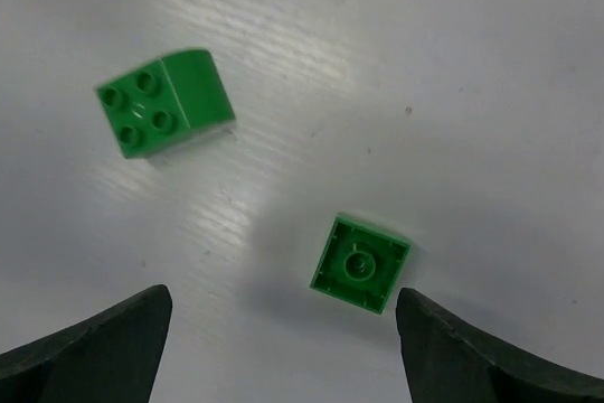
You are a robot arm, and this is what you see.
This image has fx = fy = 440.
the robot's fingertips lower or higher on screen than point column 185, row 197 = lower
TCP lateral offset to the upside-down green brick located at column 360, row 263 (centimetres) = 3.1 right
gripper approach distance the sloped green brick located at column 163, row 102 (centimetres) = 7.6
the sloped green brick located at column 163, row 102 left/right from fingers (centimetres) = 5.0 left
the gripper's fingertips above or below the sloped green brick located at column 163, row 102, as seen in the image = below
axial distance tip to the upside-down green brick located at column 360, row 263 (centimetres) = 3.0
